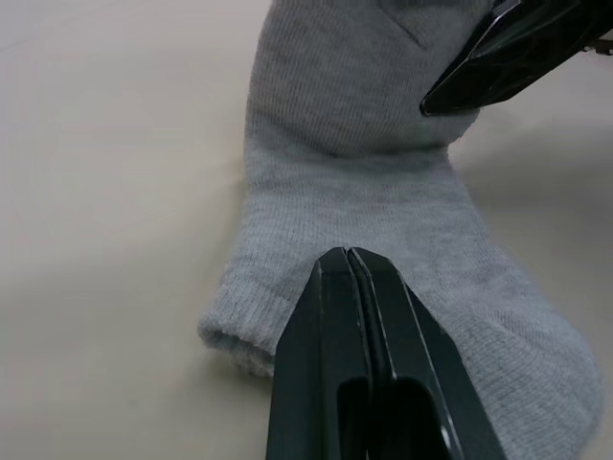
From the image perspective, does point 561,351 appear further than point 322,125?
No

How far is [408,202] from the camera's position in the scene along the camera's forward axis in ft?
0.429

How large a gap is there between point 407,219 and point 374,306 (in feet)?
0.212

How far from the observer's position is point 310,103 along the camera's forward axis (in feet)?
0.408

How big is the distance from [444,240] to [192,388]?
84 millimetres

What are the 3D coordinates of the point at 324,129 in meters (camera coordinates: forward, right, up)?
(0.131, 0.006, 0.035)

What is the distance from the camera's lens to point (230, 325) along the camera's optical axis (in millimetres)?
82

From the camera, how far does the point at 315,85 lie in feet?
0.397

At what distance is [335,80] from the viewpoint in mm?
120

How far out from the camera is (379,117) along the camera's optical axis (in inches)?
5.10

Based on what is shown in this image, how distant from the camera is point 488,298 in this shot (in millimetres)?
98

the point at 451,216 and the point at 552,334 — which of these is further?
the point at 451,216

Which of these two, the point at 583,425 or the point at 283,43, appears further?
the point at 283,43

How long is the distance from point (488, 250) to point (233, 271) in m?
0.077

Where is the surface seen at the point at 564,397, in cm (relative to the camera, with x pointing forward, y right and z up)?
(7.5, 5.2, -3.4)

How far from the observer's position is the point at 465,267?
109mm

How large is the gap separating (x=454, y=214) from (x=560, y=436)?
0.072 metres

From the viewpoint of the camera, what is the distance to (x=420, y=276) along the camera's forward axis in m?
0.106

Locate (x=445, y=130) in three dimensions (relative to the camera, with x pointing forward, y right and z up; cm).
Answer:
(14.5, 5.4, 3.8)

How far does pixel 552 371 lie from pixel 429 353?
3.7 cm

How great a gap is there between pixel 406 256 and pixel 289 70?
68mm
